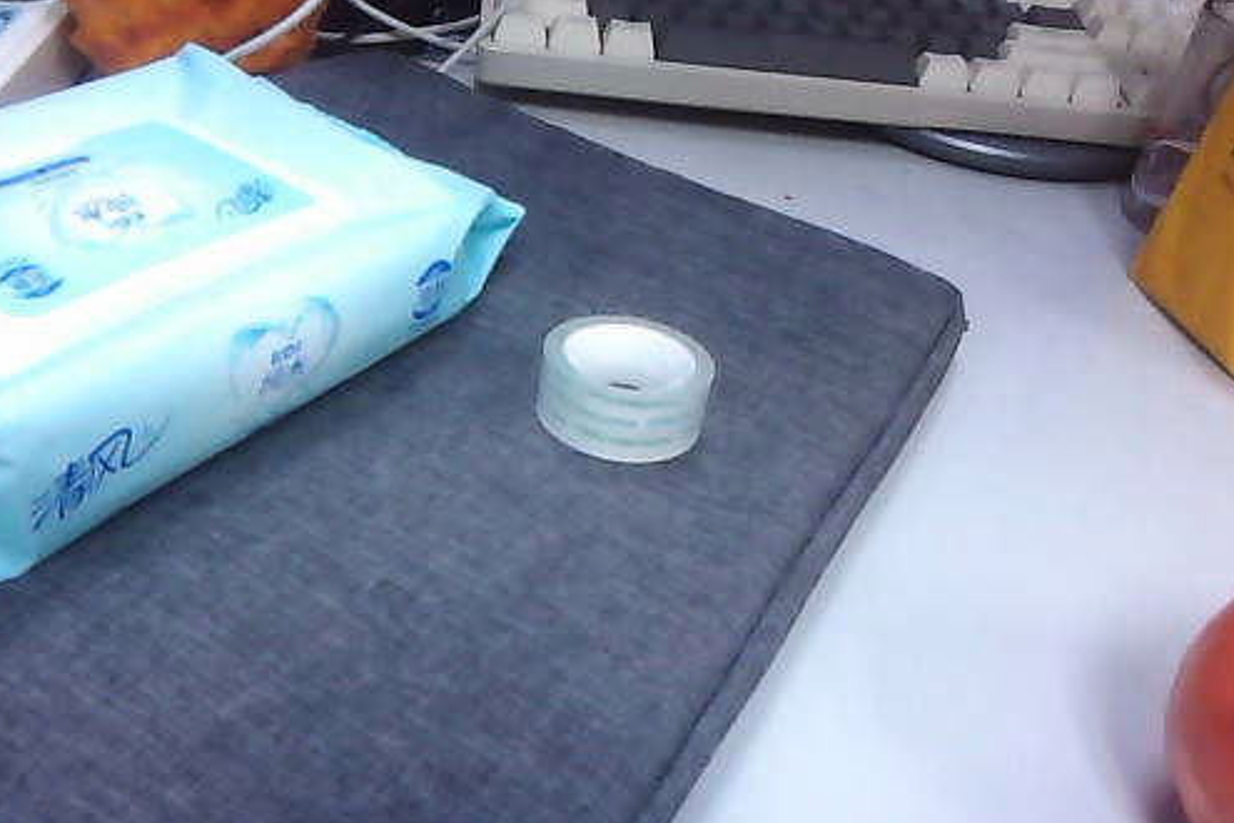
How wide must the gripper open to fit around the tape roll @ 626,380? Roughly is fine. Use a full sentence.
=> The tape roll @ 626,380 has a width of 4 centimetres.
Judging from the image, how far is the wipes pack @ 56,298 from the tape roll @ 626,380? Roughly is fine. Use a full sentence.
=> The distance of the wipes pack @ 56,298 from the tape roll @ 626,380 is about 14 centimetres.
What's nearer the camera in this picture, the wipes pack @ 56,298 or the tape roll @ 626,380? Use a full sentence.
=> Comparing the wipes pack @ 56,298 with the tape roll @ 626,380, the nearer to the camera is the wipes pack.
